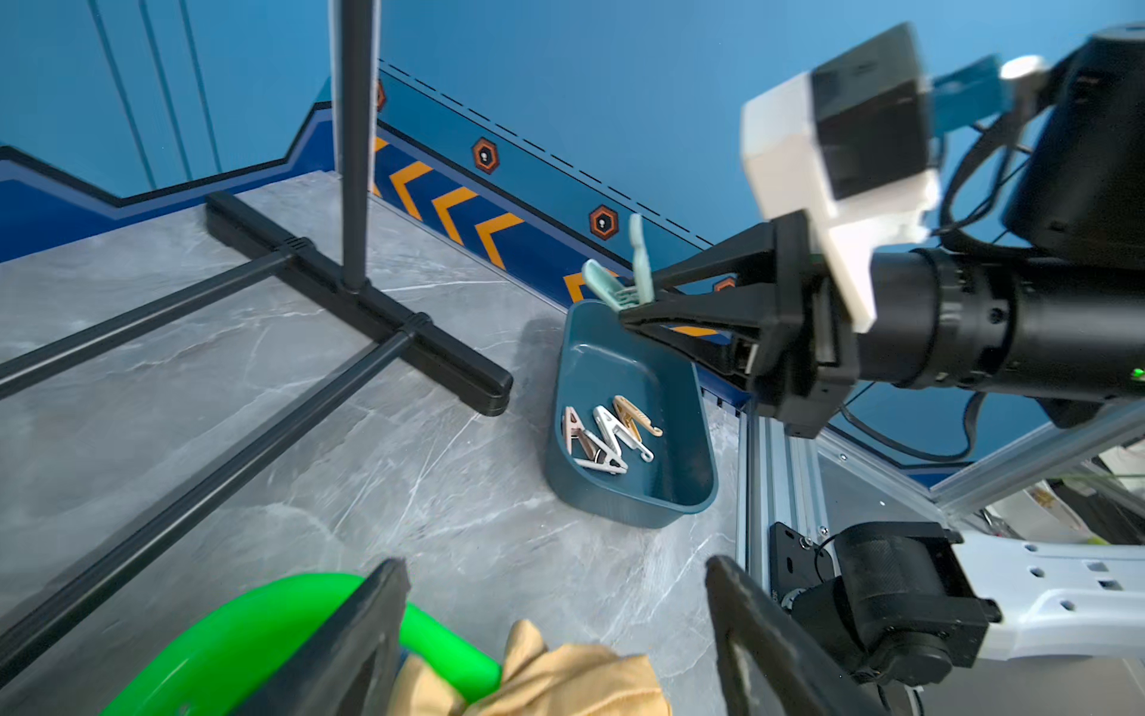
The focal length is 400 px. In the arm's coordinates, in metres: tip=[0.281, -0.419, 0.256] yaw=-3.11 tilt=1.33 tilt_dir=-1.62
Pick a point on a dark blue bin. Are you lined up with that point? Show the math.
Dark blue bin: at (610, 361)
Going straight down, the gripper lands at: (456, 704)
Error right in the picture ≈ 0.149 m
Error up in the picture ≈ 0.356 m
Picture right, in the arm's axes = (cos(yaw), sin(yaw)) = (cos(-3.11), sin(-3.11)) = (-1.000, -0.032)
Picture up, in the arm's axes = (-sin(yaw), cos(yaw)) = (0.032, -1.000)
Move = error right * picture right + error up * picture up = 0.149 * (-1.000, -0.032) + 0.356 * (0.032, -1.000) = (-0.138, -0.361) m
Goal = tip + move = (0.281, -0.419) + (-0.138, -0.361) = (0.143, -0.780) m
Length of the move = sqrt((-0.138)^2 + (-0.361)^2) = 0.386 m
Lined up (within 0.02 m)? 0.386 >= 0.02, so no
